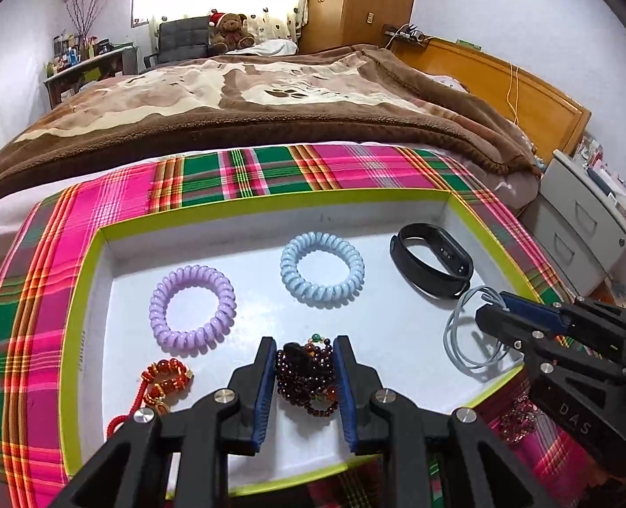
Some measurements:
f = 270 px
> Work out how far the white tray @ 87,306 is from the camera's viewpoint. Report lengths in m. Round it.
About 0.11 metres.
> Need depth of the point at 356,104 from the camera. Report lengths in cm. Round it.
About 63 centimetres.
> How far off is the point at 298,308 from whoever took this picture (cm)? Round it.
About 15 centimetres.
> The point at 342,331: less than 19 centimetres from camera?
Yep.
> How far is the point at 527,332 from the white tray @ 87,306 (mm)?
About 244 millimetres.
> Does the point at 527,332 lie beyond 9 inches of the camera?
Nope.
